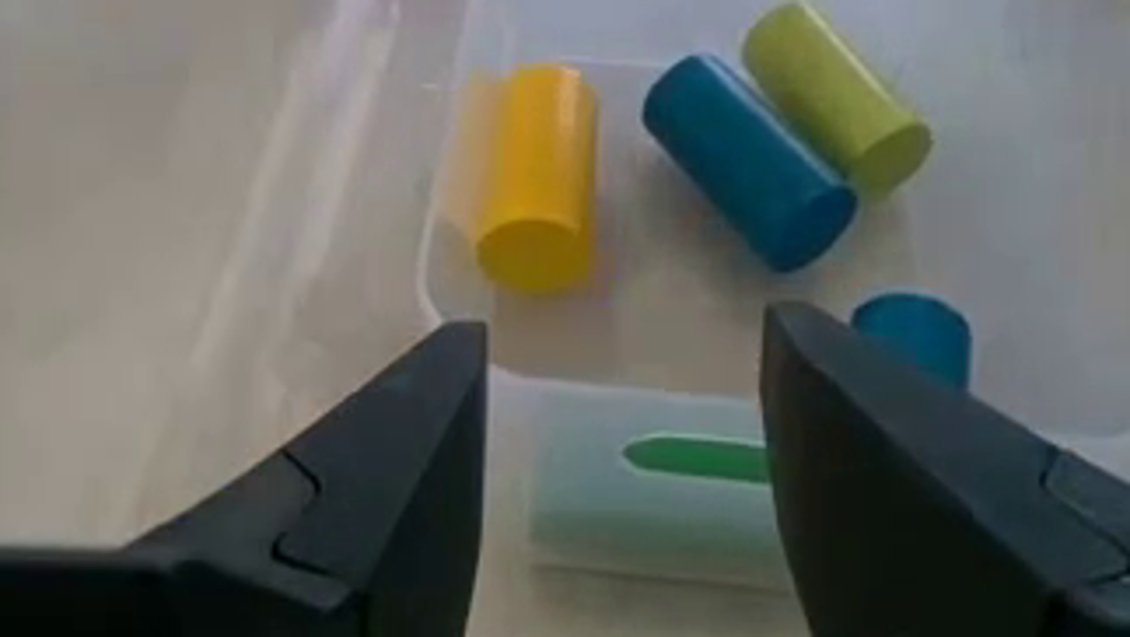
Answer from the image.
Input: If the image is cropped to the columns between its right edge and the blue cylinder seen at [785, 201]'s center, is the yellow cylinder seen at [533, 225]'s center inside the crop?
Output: No
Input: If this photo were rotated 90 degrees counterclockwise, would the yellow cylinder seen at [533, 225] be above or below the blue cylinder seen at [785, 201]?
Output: Below
